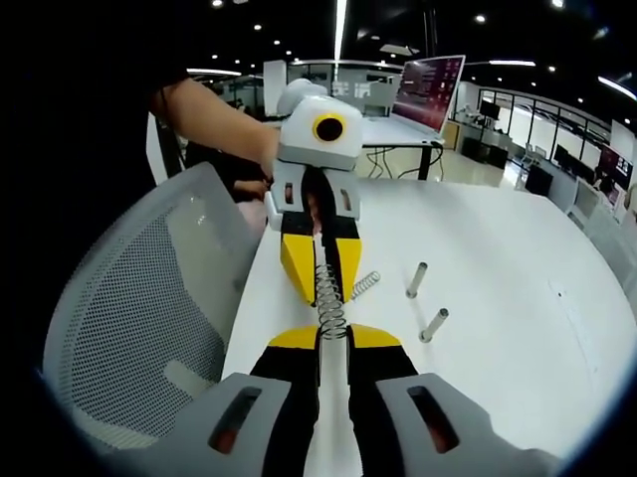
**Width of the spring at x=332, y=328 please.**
1.6 centimeters

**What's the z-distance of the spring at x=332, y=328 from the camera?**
12.2 centimeters

